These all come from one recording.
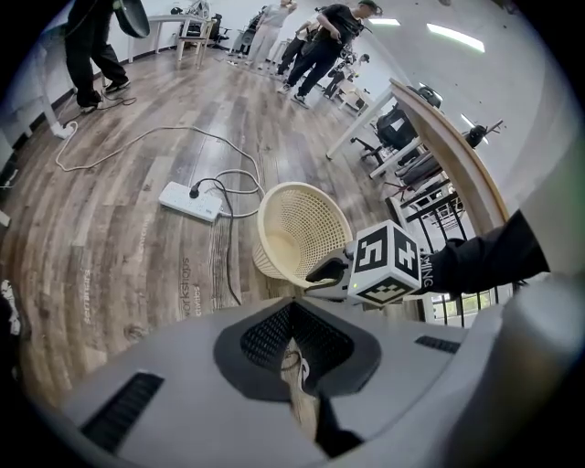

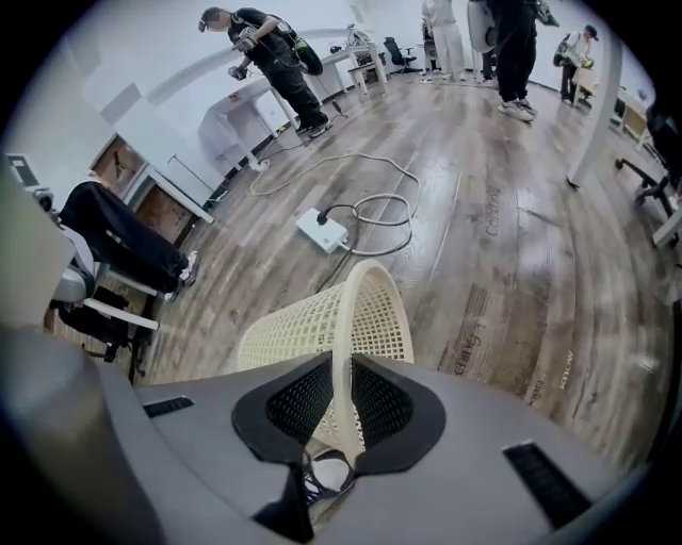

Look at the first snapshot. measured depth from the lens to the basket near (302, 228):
50 centimetres
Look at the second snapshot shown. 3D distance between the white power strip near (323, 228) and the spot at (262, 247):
32 centimetres
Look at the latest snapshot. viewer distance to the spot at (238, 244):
76 centimetres
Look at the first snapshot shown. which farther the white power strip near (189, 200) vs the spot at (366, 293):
the white power strip near (189, 200)
